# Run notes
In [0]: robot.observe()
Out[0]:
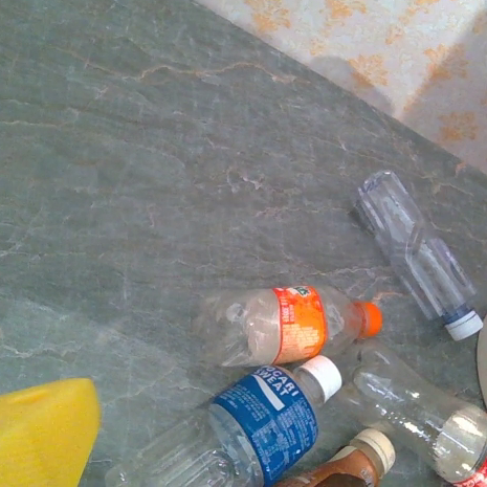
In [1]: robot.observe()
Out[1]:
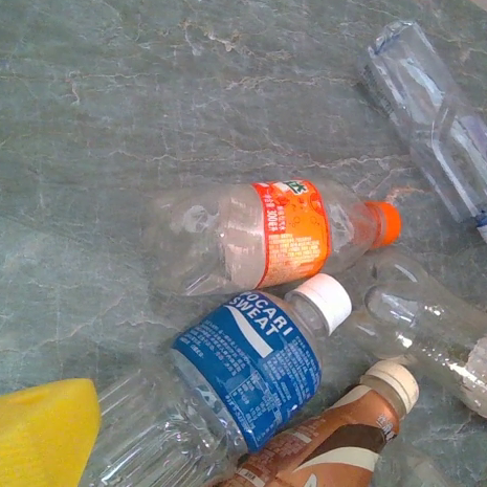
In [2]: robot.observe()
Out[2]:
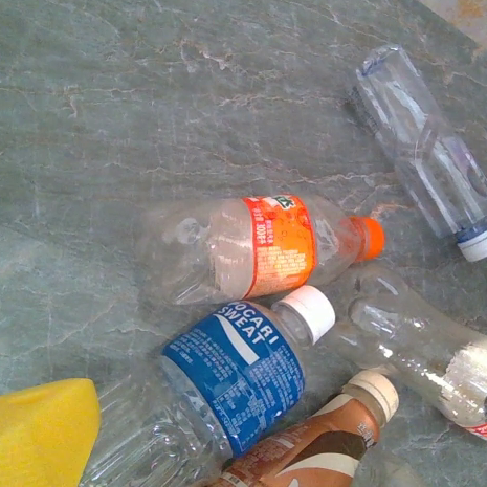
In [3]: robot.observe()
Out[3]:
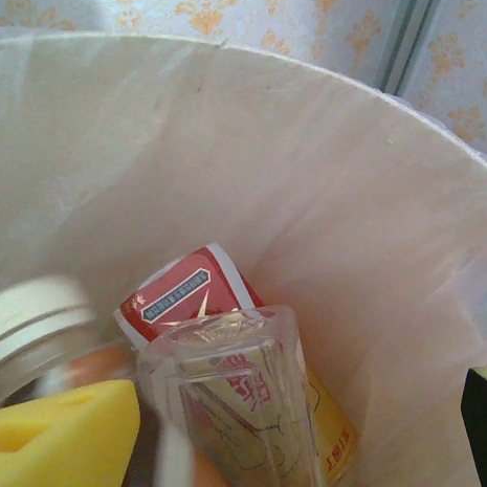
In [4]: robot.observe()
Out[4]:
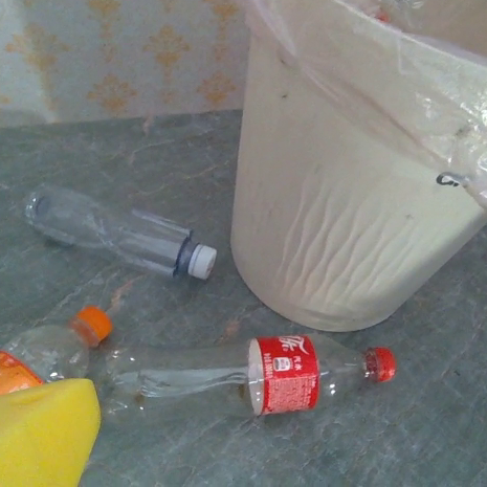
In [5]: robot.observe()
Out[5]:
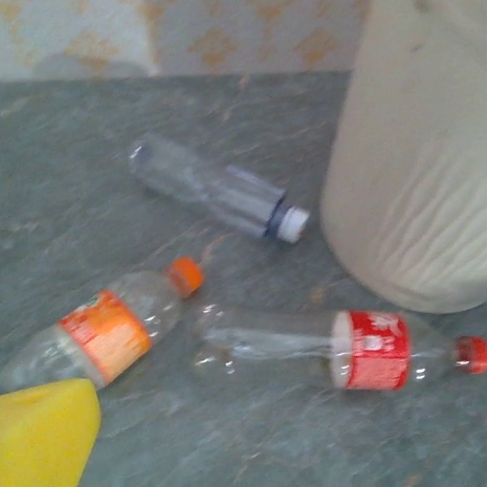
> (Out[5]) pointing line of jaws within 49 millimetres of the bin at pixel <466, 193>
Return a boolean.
False
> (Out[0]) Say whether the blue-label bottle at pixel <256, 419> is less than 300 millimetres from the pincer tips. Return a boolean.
True
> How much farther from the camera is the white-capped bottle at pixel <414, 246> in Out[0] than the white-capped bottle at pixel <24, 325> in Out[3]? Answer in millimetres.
267 millimetres
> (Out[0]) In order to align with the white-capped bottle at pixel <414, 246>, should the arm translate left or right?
Right
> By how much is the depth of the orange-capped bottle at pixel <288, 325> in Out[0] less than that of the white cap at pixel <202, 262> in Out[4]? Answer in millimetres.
101 millimetres
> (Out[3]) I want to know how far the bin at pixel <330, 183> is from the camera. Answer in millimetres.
194 millimetres
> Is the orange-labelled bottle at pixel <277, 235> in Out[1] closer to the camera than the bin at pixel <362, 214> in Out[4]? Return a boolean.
True
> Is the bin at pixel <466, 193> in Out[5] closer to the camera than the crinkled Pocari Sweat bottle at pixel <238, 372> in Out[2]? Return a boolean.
False
